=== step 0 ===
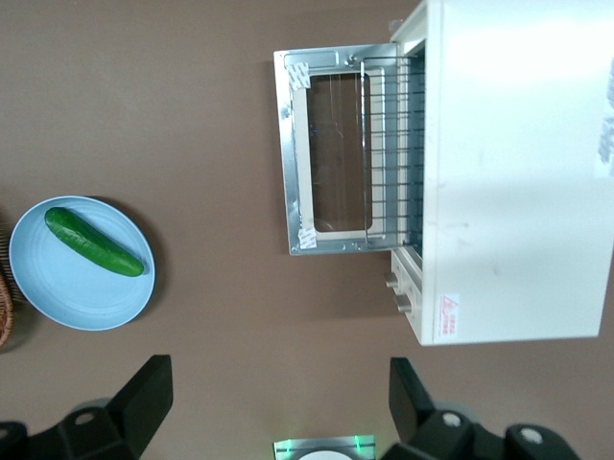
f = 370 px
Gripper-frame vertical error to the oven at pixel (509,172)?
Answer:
83 mm up relative to the gripper axis.
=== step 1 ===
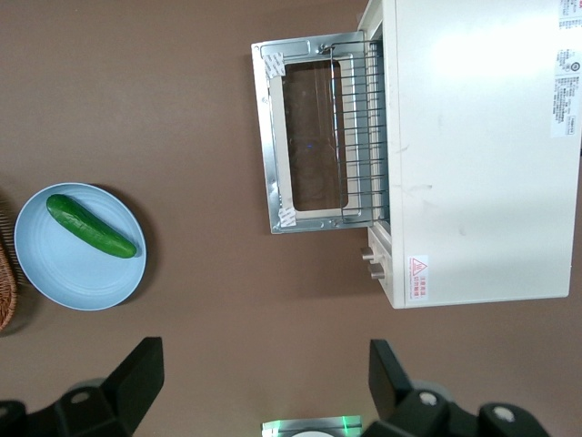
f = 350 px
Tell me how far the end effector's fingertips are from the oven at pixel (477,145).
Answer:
roughly 318 mm
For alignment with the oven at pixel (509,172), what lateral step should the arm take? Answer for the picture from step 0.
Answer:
That's 203 mm to the right.
